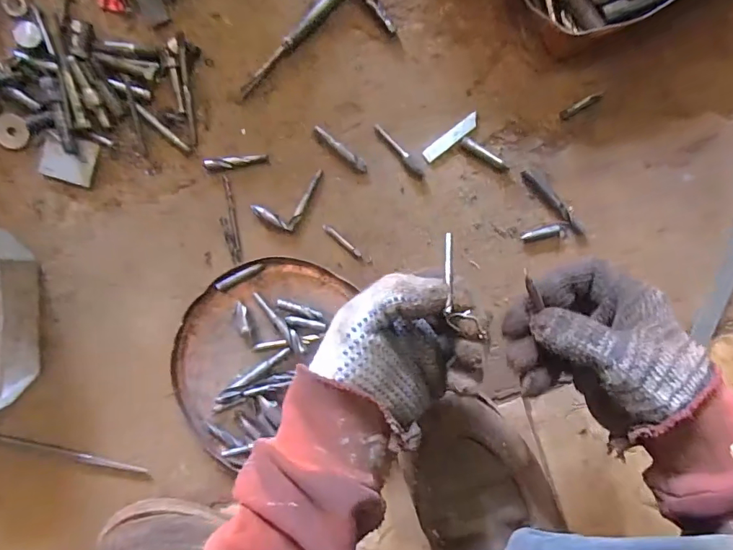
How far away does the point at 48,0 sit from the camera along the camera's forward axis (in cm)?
40.7

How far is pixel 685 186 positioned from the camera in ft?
1.383

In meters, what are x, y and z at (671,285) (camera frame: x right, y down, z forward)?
(0.296, 0.010, 0.432)

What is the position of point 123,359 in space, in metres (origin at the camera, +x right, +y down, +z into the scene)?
(-0.234, 0.082, 0.451)

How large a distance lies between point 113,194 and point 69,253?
7.1 centimetres

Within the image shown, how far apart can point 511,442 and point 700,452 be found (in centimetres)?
15.2

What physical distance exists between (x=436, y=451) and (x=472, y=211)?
0.222 meters

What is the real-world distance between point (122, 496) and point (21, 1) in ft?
1.510

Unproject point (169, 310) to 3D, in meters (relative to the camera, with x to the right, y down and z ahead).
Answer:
(-0.187, 0.033, 0.442)

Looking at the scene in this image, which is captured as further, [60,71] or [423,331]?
[60,71]

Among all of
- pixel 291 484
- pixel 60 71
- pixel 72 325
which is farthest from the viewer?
pixel 72 325

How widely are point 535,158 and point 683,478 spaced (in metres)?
0.281

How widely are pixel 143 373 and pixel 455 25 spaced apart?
44.4 cm

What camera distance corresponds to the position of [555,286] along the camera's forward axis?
31.9 cm

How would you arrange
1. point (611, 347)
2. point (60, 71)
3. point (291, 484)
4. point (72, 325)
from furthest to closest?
point (72, 325) > point (60, 71) > point (611, 347) > point (291, 484)

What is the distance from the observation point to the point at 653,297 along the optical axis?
0.306 m

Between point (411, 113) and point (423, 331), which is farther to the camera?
point (411, 113)

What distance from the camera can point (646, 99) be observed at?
0.424 metres

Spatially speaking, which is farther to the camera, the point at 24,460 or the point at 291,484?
the point at 24,460

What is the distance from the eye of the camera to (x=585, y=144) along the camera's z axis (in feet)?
1.423

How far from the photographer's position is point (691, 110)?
1.384 feet

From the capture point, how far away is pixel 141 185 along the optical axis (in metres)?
0.440

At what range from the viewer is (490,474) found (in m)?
0.392
